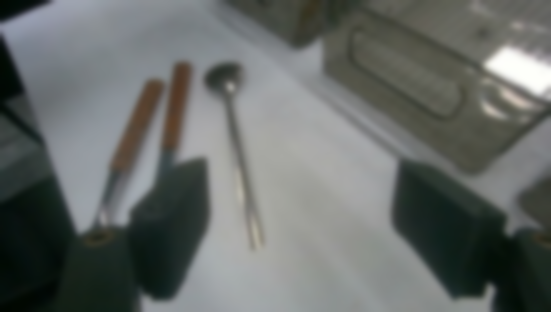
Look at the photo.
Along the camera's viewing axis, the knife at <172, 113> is 9 inches out.
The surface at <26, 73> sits 12 inches from the camera.
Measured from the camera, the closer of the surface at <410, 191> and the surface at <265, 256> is the surface at <410, 191>.
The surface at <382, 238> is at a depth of 7 inches.
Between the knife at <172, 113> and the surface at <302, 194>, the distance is 5 inches.
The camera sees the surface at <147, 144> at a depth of 9 inches.
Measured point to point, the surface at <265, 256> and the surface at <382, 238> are 3 inches apart.
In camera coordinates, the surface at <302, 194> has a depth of 8 inches.
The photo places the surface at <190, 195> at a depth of 3 inches.
